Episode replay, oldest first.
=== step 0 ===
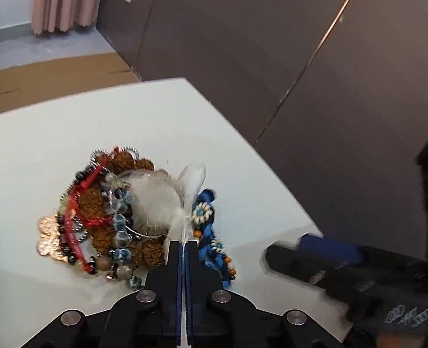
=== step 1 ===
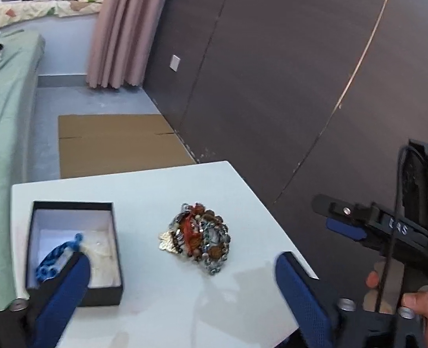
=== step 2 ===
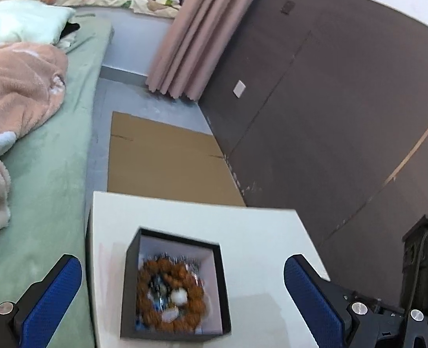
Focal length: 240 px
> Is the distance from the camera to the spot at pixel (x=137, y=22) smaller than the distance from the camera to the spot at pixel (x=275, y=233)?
Nope.
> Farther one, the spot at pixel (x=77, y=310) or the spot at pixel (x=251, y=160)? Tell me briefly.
the spot at pixel (x=251, y=160)
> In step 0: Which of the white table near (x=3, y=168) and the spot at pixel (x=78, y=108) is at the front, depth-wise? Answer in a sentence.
The closer one is the white table near (x=3, y=168).
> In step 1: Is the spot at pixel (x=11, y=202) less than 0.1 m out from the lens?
Nope.
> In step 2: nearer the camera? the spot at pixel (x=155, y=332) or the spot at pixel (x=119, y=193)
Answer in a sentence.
It's the spot at pixel (x=155, y=332).
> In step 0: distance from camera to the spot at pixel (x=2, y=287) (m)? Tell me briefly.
Depth: 0.096 m.
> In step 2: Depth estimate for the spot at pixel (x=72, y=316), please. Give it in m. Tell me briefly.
Somewhere near 0.191 m.
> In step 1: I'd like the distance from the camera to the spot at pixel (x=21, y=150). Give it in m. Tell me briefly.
Around 0.448 m.
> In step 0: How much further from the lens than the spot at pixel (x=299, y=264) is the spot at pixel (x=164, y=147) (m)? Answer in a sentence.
It's 0.105 m deeper.
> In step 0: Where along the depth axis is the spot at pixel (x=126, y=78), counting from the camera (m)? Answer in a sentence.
It's 1.052 m away.
